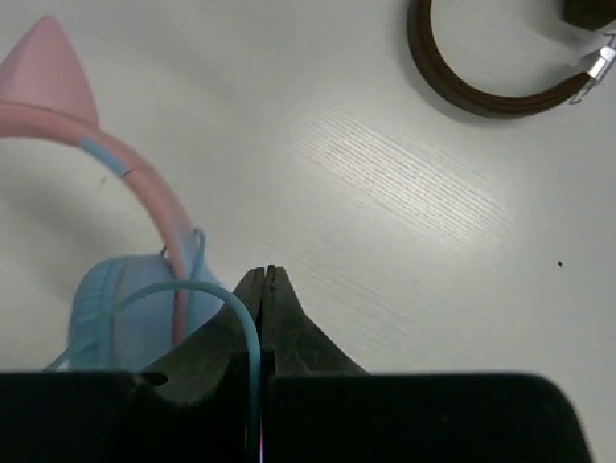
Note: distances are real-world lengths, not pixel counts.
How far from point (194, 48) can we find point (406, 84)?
0.167 meters

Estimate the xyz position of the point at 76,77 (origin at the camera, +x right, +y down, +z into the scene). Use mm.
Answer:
(-97, -65, 212)

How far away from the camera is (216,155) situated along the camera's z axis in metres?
0.391

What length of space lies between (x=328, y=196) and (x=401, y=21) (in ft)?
0.497

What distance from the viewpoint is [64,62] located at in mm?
211

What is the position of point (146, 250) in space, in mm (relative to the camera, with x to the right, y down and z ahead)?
(-120, 14, 384)

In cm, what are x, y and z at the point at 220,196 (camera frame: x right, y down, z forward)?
(-6.6, -2.6, 39.1)

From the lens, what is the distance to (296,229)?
1.310ft

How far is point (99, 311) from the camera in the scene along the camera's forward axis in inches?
7.57

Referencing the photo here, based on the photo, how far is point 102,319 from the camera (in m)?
0.188

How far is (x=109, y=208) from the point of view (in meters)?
0.380

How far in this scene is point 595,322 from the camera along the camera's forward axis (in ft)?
1.417

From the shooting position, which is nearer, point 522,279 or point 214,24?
point 214,24

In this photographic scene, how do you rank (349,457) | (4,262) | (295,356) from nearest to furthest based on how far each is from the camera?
(349,457)
(295,356)
(4,262)

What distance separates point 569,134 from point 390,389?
0.456 m

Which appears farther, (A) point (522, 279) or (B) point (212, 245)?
(A) point (522, 279)

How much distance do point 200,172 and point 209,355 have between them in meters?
0.317

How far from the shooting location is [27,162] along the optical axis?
37.2 centimetres

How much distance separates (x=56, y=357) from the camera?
1.223 ft

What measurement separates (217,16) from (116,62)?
0.084m

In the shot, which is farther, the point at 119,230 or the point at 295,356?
the point at 119,230

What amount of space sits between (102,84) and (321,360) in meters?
0.358

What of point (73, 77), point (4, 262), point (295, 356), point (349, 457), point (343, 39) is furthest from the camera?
point (343, 39)
